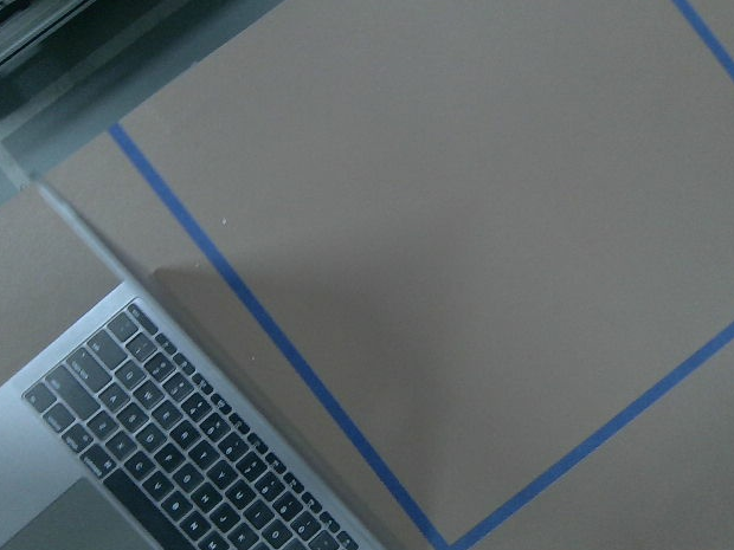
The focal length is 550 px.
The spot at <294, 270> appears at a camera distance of 39.6 centimetres.
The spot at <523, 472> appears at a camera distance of 40.2 centimetres.
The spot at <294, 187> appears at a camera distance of 39.6 centimetres.
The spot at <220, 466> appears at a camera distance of 34.6 centimetres.
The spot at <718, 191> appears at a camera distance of 40.3 centimetres.
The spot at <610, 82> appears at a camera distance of 40.1 centimetres.
